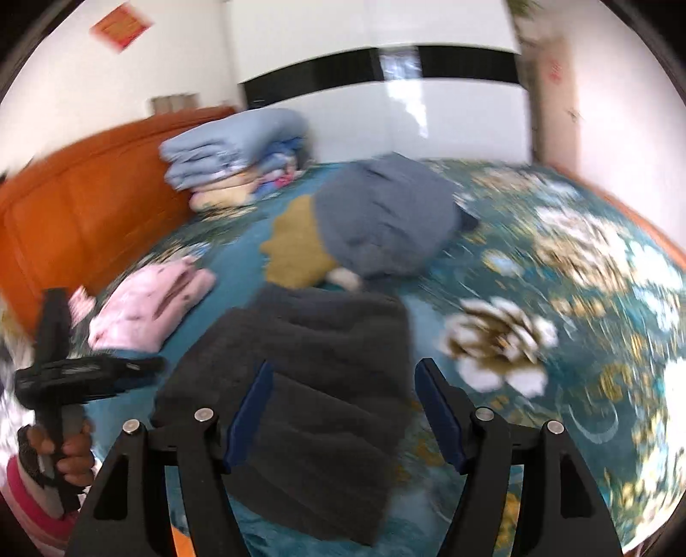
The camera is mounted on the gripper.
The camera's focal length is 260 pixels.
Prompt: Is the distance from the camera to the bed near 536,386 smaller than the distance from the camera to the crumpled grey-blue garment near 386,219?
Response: yes

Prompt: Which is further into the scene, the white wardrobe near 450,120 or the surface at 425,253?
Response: The more distant is the white wardrobe near 450,120.

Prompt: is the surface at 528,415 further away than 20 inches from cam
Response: no

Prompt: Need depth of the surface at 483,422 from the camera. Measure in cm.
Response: Somewhere near 6.6 centimeters.

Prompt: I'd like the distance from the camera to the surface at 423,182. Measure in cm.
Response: That's 44.3 centimeters.

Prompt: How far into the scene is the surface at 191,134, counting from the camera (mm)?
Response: 834 millimeters, roughly.

